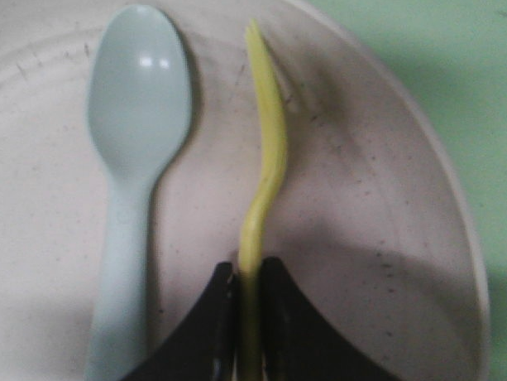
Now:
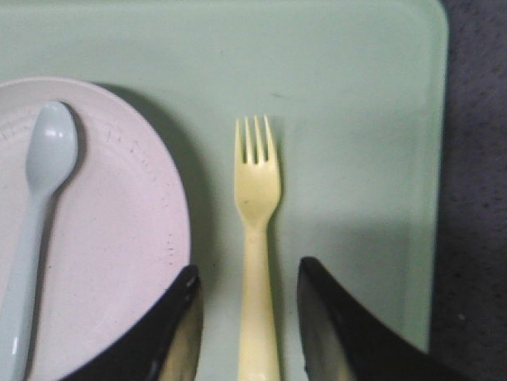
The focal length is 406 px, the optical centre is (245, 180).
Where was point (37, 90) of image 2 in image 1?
out of view
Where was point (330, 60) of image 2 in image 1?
out of view
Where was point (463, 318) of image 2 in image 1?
out of view
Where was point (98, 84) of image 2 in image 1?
out of view
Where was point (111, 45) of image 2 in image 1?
out of view
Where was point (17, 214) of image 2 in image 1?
[73, 216]
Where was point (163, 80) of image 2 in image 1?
out of view
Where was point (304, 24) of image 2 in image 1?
out of view
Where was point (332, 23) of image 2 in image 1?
out of view
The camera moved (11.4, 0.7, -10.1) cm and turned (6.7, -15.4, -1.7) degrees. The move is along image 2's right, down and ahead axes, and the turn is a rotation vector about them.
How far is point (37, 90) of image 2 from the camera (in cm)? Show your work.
In image 1: out of view, so can't triangulate
Depth by eye ≈ 23.9 cm
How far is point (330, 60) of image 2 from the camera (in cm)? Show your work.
In image 1: out of view, so can't triangulate
Depth by eye ≈ 21.8 cm
